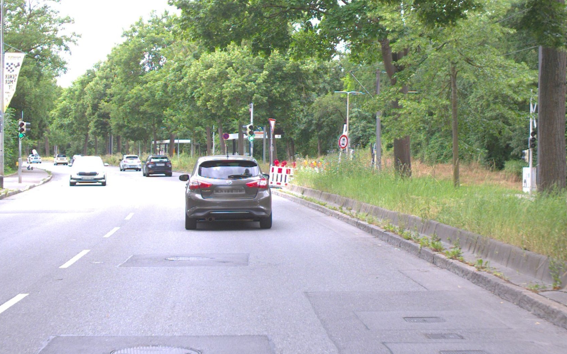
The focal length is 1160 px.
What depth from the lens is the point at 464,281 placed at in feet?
45.6

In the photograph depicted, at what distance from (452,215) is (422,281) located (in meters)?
4.89

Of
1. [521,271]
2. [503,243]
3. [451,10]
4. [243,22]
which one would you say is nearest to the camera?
[521,271]

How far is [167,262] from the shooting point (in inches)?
647

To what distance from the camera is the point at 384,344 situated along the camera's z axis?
9.35m

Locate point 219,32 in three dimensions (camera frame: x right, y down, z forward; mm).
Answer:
(-1896, -4270, 34448)

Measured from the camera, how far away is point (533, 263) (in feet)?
42.6

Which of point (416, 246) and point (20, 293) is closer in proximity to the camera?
point (20, 293)

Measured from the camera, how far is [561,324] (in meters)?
10.3

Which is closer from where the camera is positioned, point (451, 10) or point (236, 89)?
point (451, 10)

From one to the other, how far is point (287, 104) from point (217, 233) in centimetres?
3989

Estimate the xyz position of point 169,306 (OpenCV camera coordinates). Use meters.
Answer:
(-1.14, 1.29, 11.62)

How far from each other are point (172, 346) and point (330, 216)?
19.1 metres

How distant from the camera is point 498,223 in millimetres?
15606

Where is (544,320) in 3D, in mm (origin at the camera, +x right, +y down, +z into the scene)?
(2388, 1309, 10642)

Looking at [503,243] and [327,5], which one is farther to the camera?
[327,5]

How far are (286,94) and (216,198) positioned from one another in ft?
131

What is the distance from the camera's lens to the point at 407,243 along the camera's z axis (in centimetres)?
1889

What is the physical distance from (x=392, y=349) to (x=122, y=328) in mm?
2586

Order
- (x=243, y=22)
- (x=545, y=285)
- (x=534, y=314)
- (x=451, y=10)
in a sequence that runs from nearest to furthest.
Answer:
(x=534, y=314), (x=545, y=285), (x=451, y=10), (x=243, y=22)

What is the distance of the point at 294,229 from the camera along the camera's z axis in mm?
23777

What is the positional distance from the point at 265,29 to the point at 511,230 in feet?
65.7

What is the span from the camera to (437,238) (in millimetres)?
18181
